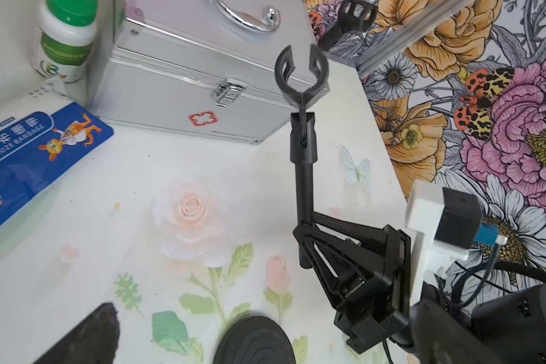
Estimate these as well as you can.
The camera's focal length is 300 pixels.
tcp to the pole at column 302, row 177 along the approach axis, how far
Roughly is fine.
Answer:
18 centimeters.
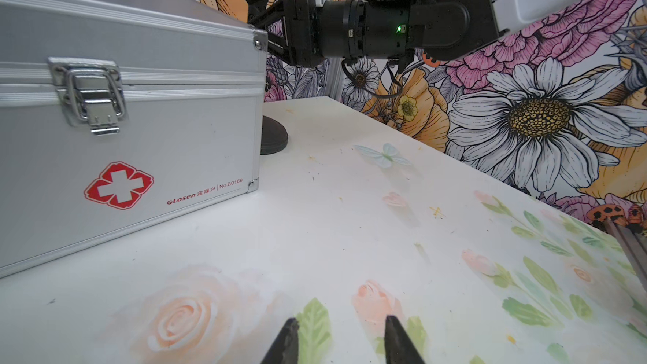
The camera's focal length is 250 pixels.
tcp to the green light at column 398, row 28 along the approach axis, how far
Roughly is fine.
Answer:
24 centimeters.
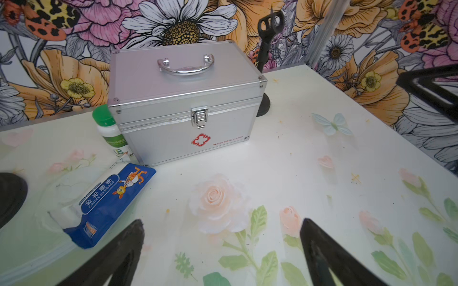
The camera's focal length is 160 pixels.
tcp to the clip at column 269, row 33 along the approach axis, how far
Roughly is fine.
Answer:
34 centimeters.
